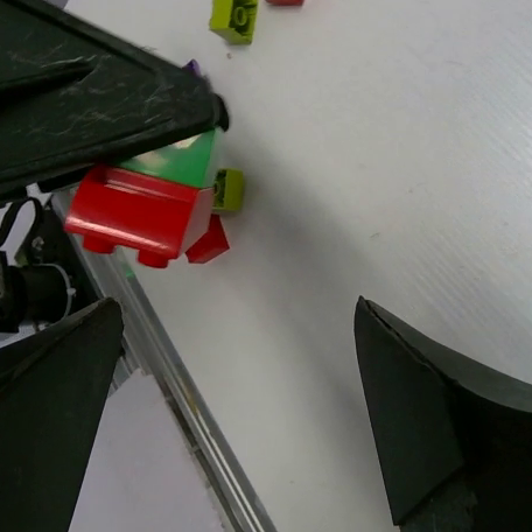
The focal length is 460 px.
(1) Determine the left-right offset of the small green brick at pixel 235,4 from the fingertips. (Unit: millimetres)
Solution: left 13 millimetres
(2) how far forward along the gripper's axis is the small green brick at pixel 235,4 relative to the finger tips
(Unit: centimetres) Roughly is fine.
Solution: 30 centimetres
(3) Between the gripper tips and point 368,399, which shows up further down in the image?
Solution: point 368,399
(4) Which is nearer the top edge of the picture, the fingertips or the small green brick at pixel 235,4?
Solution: the small green brick at pixel 235,4
